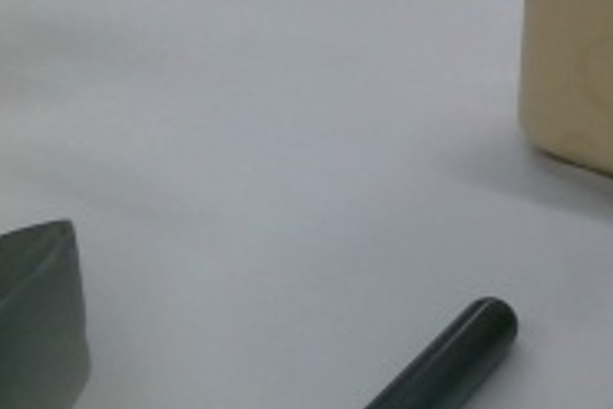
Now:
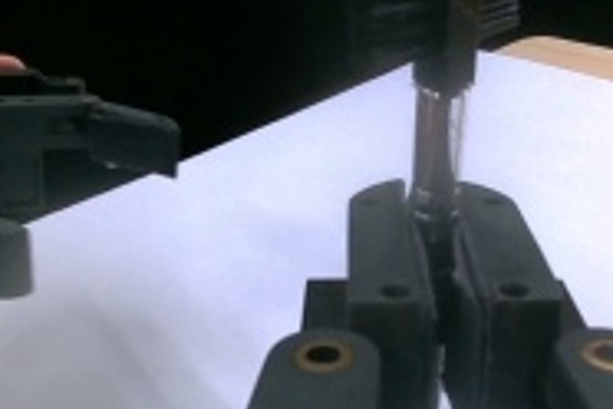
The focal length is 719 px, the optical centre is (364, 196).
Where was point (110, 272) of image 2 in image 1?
out of view
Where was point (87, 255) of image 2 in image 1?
out of view
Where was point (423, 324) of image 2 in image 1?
on the gripper
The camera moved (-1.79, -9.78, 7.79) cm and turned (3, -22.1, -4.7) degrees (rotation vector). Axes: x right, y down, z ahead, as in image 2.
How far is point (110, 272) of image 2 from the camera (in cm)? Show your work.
In image 1: out of view, so can't triangulate
Depth: about 41.6 cm
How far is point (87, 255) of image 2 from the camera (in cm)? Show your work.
In image 1: out of view, so can't triangulate
Depth: about 43.9 cm
